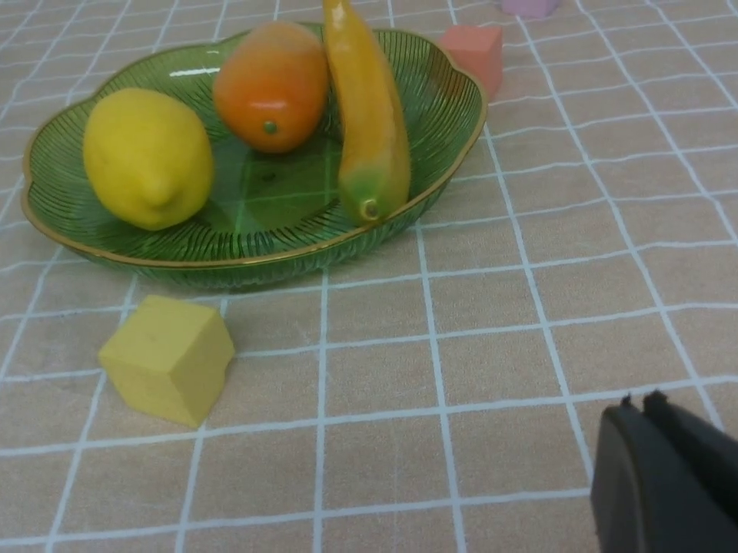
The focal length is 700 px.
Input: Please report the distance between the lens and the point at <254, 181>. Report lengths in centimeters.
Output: The distance between the lens and the point at <254, 181> is 40.5 cm.
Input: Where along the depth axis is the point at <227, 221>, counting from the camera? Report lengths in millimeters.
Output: The point at <227, 221> lies at roughly 379 mm from the camera.
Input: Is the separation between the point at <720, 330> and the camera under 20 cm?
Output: no
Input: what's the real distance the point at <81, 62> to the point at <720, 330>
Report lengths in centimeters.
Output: The distance from the point at <81, 62> to the point at <720, 330> is 50.8 cm.
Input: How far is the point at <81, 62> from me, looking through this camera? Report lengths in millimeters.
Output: Relative to the camera, the point at <81, 62> sits at a depth of 566 mm.
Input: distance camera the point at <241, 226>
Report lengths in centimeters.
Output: Seen from the camera, the point at <241, 226> lies at a depth of 37.4 cm.
